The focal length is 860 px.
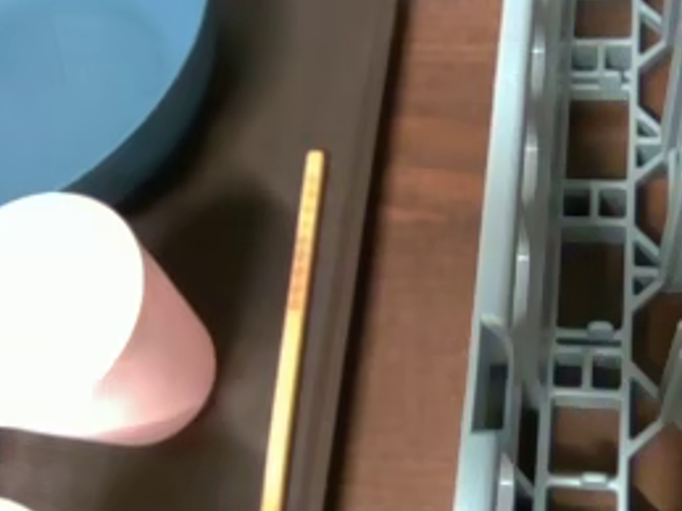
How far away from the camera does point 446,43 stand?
1.270 feet

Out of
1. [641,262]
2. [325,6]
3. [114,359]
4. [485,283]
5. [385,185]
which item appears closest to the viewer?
[485,283]

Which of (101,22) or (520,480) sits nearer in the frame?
(520,480)

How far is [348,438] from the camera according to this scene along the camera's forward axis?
323mm

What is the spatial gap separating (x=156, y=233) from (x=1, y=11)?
157mm

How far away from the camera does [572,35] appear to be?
0.350m

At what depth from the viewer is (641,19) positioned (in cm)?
34.9

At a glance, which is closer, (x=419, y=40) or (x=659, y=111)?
(x=659, y=111)

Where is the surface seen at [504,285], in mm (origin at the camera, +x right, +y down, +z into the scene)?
(44, 8, 225)

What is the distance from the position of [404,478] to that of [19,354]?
0.136 meters

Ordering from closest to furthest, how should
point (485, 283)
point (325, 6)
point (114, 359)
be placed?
point (485, 283) < point (114, 359) < point (325, 6)

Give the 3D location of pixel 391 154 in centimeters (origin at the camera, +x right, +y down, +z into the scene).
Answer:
(2.3, -4.3, 37.0)

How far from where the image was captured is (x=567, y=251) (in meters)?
0.321

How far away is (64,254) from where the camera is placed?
0.287 meters

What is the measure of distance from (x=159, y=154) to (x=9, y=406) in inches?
5.23

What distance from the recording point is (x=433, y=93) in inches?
14.86

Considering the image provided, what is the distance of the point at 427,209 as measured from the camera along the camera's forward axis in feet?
1.162

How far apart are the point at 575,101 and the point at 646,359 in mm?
115

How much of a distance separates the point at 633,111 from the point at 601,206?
0.042m

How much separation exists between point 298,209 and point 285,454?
0.344ft

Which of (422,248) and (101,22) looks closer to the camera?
(422,248)

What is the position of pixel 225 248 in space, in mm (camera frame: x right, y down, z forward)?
(-47, -2, 372)

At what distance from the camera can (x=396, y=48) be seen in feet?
1.289
